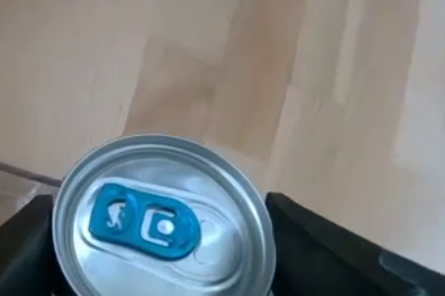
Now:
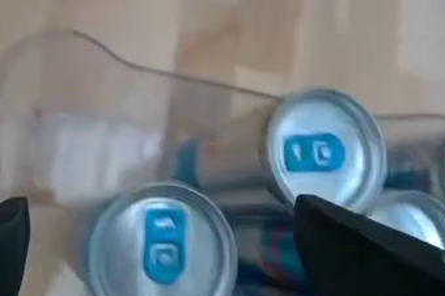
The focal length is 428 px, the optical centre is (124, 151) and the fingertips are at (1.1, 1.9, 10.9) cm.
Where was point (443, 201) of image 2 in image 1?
out of view
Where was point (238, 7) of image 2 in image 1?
[217, 63]
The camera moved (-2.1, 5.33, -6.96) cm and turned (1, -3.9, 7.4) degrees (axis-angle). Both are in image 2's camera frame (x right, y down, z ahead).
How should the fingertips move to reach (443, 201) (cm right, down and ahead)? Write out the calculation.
In image 1: out of view, so can't triangulate
Depth by eye ≈ 17.6 cm
Right of the camera ≈ 13.3 cm
Down from the camera ≈ 2.1 cm
From the fingertips = (right, down, depth) - fingertips = (13.3, 2.1, 17.6) - (1.1, 1.9, 10.9) = (12.2, 0.2, 6.7) cm
Would the fingertips close on that exact spot? no
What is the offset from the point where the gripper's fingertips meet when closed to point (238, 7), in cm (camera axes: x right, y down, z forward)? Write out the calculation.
In image 1: (217, 63)
Lens distortion: small
Corrected for the turn = (217, 63) rotated by (-1, 3.9, -7.4) degrees = (236, 56)
Shift in y = 56 - 7 = 49 px
Pixels from centre = 56 - 151 = -95 px
Depth = (focal length · move down - pixels from centre · move ahead) / shift = (428 · 5.33 - (-95) · (-6.96)) / 49 = (2281.24 - 661.2) / 49 = 1620.04 / 49 = 33.1 cm
Right of the camera = (x - centre x) · depth / focal length = (238 - 124) · 33.1 / 428 = 8.8 cm
Down from the camera = (y - centre y) · depth / focal length = (7 - 151) · 33.1 / 428 = -11.1 cm
From the fingertips = (right, down, depth) - fingertips = (8.8, -11.1, 33.1) - (1.1, 1.9, 10.9) = (7.7, -13.0, 22.2) cm
Would the fingertips close on that exact spot? no
